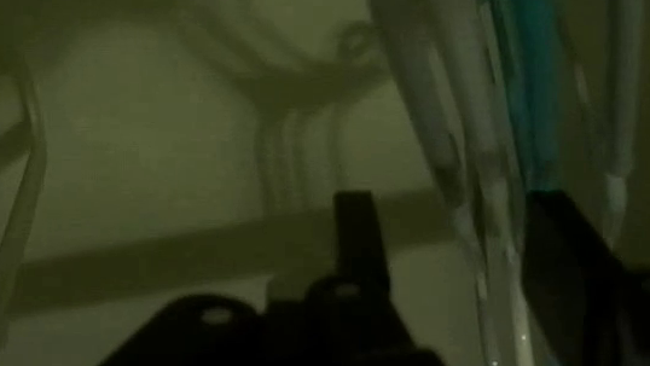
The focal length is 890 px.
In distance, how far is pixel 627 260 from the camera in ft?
1.94

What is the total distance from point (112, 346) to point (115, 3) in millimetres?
237

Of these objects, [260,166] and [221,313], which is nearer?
[221,313]

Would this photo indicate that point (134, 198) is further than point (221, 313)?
Yes

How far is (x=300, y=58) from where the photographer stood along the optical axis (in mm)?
561

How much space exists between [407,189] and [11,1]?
0.923ft

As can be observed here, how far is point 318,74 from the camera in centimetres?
56.3

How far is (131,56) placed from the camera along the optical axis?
0.56 meters

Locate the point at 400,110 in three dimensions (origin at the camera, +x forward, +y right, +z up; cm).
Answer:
(56.9, 4.8, 4.7)

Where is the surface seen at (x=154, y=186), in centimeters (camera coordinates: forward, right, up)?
(58.5, -11.4, -0.2)

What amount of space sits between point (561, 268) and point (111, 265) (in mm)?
487

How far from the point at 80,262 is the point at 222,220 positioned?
0.337 ft

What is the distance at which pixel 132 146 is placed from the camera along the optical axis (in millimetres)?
577

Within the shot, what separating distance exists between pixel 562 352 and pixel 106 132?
46.6 cm

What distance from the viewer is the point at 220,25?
0.56 meters

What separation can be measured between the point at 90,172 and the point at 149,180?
1.56 inches

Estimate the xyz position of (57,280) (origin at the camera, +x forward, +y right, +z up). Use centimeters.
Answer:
(60.5, -18.3, -6.7)

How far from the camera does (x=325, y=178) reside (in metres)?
0.58

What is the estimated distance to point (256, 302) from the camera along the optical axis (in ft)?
1.99

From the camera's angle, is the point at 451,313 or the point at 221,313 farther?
the point at 451,313

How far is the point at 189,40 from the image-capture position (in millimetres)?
558
